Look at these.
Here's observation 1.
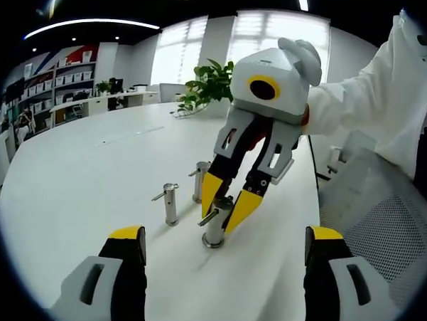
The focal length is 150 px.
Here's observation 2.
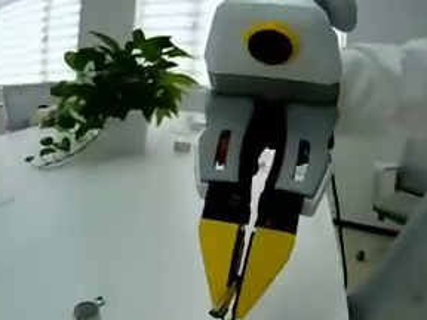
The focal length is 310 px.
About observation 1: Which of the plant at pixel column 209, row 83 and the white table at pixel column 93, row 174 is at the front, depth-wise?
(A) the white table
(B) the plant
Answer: A
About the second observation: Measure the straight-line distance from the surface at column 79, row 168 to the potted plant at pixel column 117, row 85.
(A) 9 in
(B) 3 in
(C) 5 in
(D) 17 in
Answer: A
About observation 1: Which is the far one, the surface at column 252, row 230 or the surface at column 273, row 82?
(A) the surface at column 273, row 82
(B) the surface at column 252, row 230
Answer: B
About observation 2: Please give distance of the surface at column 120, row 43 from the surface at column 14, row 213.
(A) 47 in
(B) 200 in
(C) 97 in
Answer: C
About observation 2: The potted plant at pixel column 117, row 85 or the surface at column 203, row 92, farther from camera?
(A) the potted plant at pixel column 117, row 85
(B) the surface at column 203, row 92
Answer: B
